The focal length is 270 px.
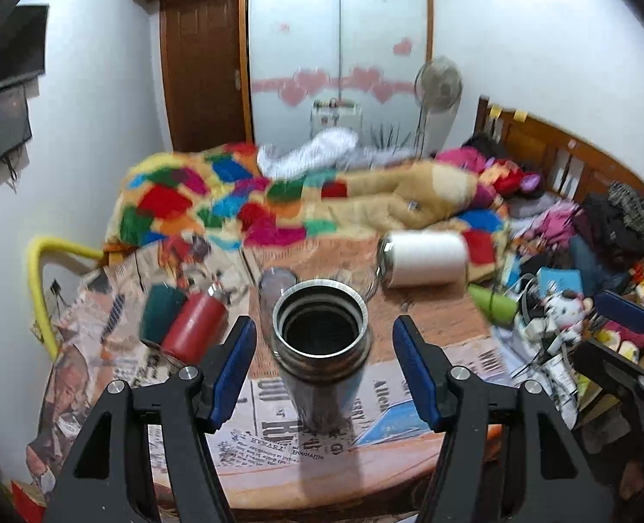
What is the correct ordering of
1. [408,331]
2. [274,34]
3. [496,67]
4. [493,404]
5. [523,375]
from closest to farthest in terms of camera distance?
[493,404] < [408,331] < [523,375] < [496,67] < [274,34]

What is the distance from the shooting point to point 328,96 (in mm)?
1831

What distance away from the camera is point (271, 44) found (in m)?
1.488

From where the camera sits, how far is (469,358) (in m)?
0.319

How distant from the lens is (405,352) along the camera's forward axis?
10.0cm

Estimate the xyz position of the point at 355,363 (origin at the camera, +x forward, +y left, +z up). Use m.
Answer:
(0.139, -0.018, -0.056)

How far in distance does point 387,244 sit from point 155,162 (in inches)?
36.09

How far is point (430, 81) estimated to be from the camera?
136.3 cm

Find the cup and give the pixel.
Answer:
(321,342)

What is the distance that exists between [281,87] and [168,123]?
137.8cm

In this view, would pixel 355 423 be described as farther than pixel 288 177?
No

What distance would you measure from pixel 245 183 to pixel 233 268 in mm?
431

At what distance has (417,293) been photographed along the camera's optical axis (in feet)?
1.358

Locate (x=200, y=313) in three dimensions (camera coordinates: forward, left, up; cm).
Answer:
(33.1, 16.6, -7.1)

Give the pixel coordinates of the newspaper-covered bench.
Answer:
(411,407)

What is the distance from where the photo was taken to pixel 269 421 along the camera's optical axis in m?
0.271

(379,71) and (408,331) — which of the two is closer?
(408,331)

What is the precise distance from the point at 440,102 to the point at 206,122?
2196 millimetres

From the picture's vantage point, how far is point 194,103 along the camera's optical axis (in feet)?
6.974
